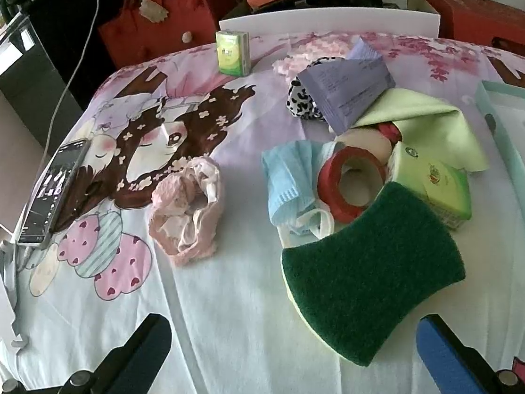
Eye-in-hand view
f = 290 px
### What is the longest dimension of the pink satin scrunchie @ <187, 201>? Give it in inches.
About 3.3 inches

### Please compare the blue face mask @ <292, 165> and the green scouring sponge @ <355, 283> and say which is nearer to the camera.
The green scouring sponge

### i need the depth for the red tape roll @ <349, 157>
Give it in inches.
About 7.8 inches

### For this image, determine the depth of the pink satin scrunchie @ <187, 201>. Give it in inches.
About 8.2 inches

